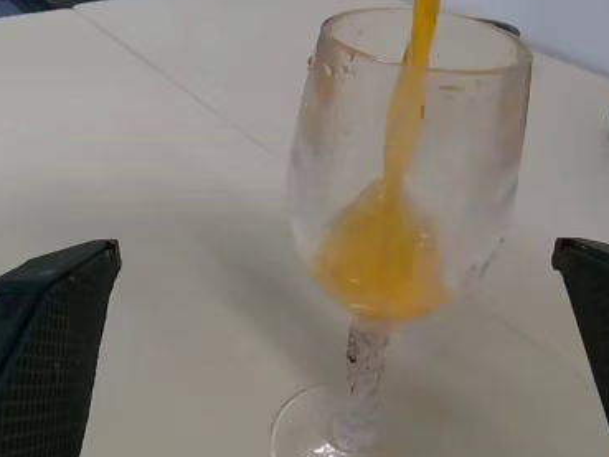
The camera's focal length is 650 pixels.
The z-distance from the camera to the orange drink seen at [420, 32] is 18 centimetres.
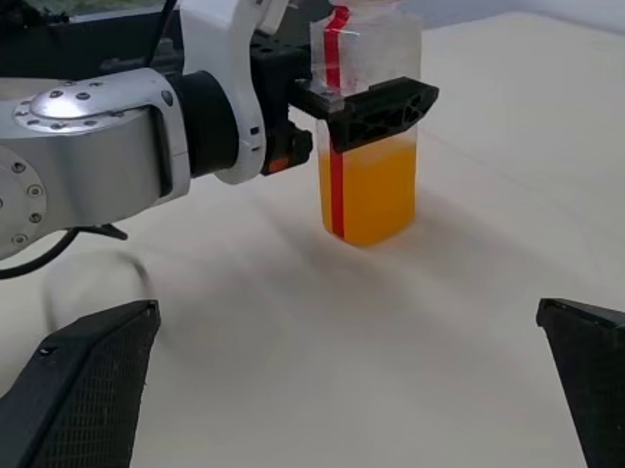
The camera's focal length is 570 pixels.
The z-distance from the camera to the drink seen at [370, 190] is 35 centimetres.
